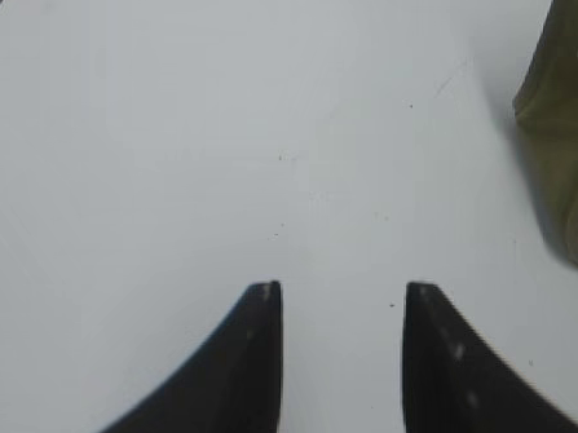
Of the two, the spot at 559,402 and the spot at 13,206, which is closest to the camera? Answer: The spot at 559,402
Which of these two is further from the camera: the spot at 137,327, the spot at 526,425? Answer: The spot at 137,327
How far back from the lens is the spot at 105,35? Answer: 56.6 cm
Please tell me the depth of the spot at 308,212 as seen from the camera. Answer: 43.9 cm
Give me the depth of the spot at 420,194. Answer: 44.6 cm
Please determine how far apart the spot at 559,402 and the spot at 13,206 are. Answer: 36.6 cm
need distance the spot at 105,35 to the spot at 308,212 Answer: 26.8 cm
